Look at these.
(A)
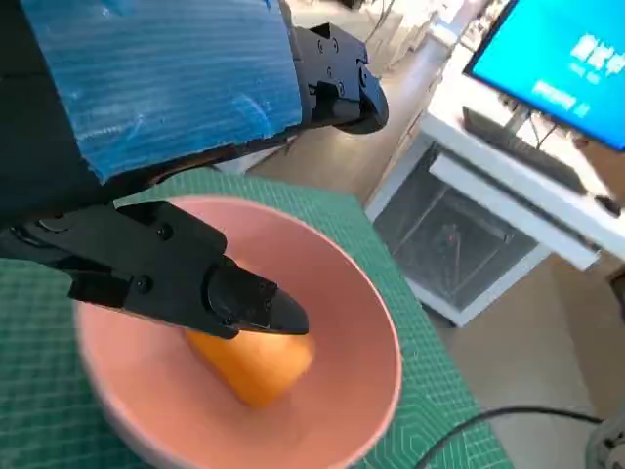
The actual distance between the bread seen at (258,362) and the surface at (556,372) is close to 1.87 meters.
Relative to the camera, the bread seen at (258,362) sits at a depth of 0.25 meters.
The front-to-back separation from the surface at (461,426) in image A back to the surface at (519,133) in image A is 0.93 meters.
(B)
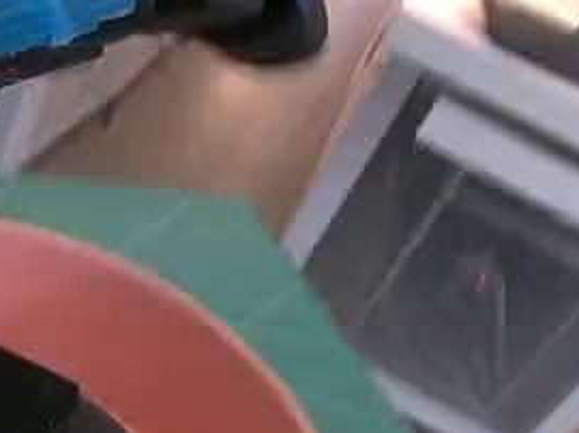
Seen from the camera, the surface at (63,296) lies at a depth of 0.29 meters.
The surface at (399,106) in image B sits 1.33 meters from the camera.
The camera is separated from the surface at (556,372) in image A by 1.67 meters.
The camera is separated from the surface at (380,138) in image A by 2.68 meters.
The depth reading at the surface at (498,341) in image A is 1.65 meters.
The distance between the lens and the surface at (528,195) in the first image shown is 1.03 meters.
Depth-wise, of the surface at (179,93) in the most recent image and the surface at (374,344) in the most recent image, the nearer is the surface at (374,344) in the most recent image.
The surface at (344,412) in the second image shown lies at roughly 0.44 meters from the camera.
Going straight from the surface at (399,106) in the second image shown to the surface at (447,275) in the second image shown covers 0.32 meters.
